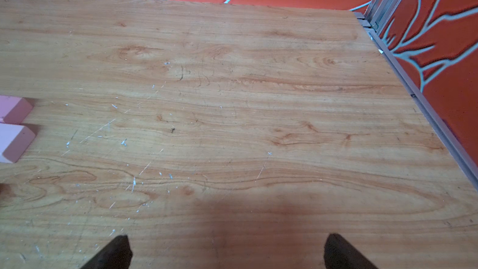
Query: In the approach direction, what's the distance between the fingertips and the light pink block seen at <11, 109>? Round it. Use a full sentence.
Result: In the gripper's forward direction, the gap from the tips to the light pink block seen at <11, 109> measures 5 inches.
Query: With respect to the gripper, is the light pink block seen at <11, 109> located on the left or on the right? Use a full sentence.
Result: Horizontally, the light pink block seen at <11, 109> is offset from the gripper to the left.
